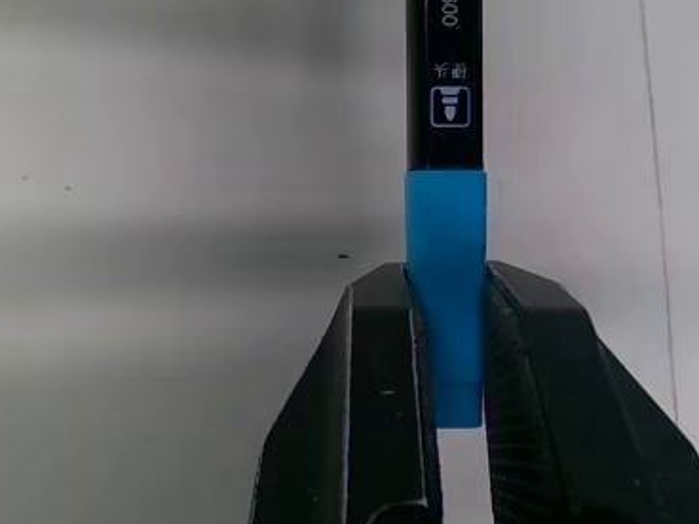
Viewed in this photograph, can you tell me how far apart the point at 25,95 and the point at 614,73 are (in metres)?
0.173

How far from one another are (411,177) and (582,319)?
3.0 centimetres

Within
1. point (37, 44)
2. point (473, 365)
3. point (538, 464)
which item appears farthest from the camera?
point (37, 44)

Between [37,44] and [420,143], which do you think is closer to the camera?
[420,143]

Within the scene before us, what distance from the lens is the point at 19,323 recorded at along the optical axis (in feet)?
0.419

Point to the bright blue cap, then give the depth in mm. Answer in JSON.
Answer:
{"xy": [447, 247], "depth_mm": 97}

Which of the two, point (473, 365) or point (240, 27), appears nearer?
point (473, 365)

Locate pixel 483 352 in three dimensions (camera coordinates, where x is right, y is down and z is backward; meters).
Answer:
(0.017, 0.011, -0.096)

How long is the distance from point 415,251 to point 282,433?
0.119 ft

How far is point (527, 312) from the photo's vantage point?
79 millimetres

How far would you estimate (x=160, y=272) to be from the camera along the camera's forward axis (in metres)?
0.141

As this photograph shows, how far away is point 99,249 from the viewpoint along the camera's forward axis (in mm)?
136

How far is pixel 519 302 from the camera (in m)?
0.082

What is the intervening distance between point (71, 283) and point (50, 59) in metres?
0.041

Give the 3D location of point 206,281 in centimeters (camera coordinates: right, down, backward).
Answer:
(-2.8, 0.4, -14.6)

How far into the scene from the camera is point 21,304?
0.128 meters

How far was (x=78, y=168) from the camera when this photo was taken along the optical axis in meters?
0.136

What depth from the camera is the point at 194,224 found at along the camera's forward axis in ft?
0.480
